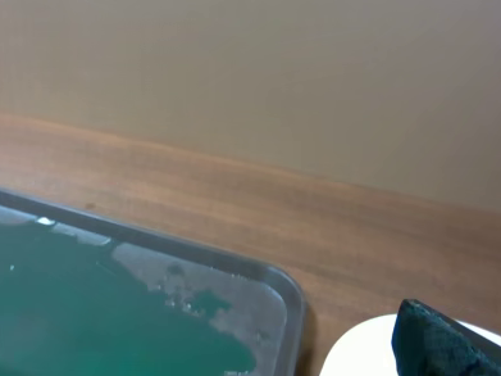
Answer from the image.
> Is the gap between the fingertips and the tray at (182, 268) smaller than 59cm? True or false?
True
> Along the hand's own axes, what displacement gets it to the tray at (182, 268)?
Left 1.3cm, down 18.3cm, forward 24.8cm
